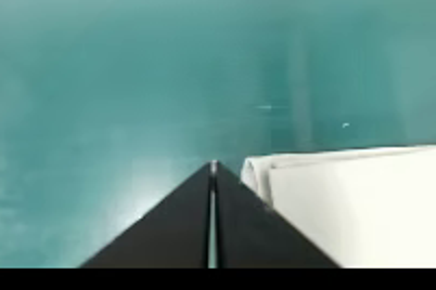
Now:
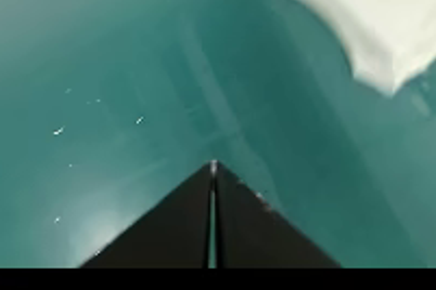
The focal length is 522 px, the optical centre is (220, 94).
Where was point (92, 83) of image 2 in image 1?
[307, 77]
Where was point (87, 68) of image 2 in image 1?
[307, 62]
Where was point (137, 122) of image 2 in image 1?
[340, 128]
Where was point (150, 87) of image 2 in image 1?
[361, 101]
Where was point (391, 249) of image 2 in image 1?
out of view
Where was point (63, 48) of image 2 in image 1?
[290, 36]
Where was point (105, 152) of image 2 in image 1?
[301, 145]
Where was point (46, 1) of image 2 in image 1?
out of view
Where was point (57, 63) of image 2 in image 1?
[280, 48]
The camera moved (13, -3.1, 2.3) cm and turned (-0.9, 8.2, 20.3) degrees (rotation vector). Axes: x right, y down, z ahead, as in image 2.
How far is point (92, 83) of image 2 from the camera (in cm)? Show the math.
In image 1: (307, 77)
Lens distortion: small
With the camera's turn undone = (307, 77) rotated by (0.9, -8.2, -20.3) degrees = (221, 53)
Disparity in x = 221 - 92 = 129 px
Pixels from centre = 221 - 220 = 1 px
Depth = (focal length × move right - pixels from centre × move ahead) / disparity = (522 × 13 - 1 × 2.3) / 129 = (6786 - 2.3) / 129 = 6783.7 / 129 = 52.6 cm
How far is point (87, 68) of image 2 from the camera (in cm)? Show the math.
In image 1: (307, 62)
Lens distortion: small
With the camera's turn undone = (307, 62) rotated by (0.9, -8.2, -20.3) degrees = (215, 39)
Disparity in x = 215 - 87 = 128 px
Pixels from centre = 215 - 220 = -5 px
Depth = (focal length × move right - pixels from centre × move ahead) / disparity = (522 × 13 - (-5) × 2.3) / 128 = (6786 - (-11.5)) / 128 = 6797.5 / 128 = 53.1 cm
